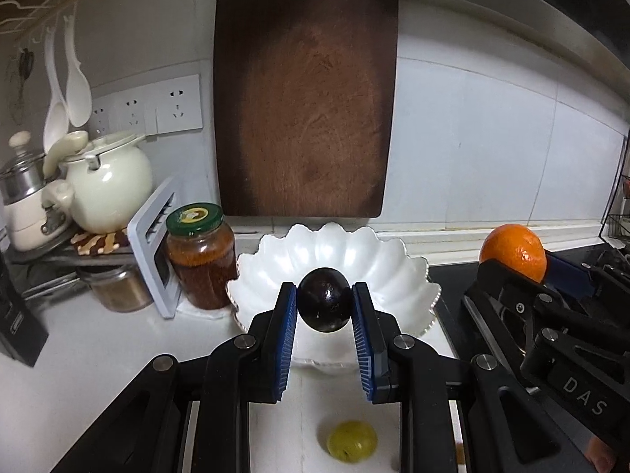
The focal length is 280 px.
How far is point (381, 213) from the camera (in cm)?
49.9
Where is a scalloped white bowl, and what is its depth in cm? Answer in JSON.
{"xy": [389, 256], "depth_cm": 44.6}
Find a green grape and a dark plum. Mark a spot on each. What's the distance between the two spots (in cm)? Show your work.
Green grape: pixel (352, 440), depth ≈ 19.0 cm
Dark plum: pixel (325, 301), depth ≈ 11.3 cm
Offset in the image plane ≈ 16.9 cm
Depth offset = 19.0 - 11.3 = 7.7 cm
Distance = √(offset in the image plane² + depth offset²) = √(16.9² + 7.7²) = 18.6 cm
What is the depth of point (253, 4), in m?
0.293
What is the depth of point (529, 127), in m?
0.425
